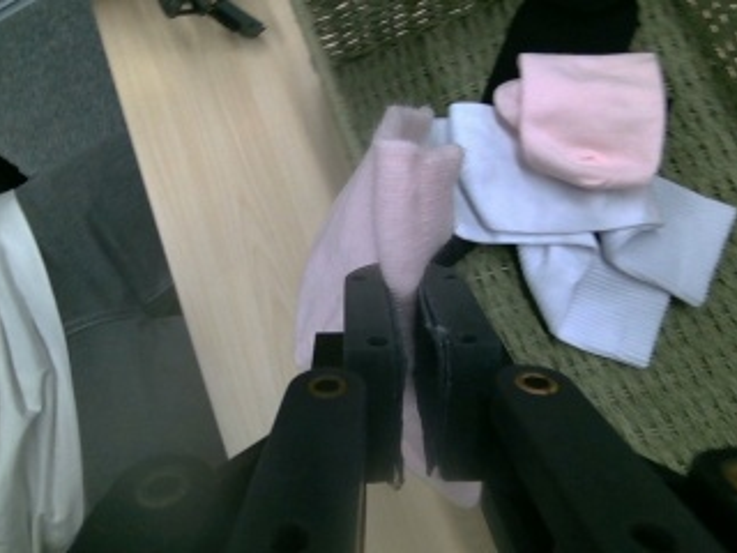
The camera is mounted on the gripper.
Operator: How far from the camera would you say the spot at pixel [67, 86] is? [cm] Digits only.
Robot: 119.6
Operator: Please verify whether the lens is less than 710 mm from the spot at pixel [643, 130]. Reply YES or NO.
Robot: YES
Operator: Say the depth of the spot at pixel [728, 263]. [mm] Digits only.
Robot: 325
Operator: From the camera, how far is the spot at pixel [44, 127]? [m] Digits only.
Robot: 1.195
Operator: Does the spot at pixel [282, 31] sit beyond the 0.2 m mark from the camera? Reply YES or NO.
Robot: YES
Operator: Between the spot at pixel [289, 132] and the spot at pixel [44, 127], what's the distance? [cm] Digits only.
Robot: 112.0
